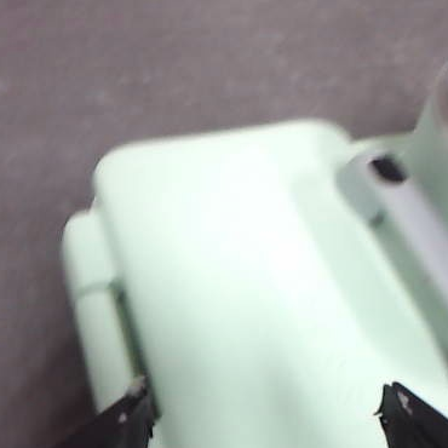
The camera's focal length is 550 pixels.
[request] Is the separation between the flat cover near x=259, y=294 and the tool tip below 10in? Reply YES or NO.
[reply] YES
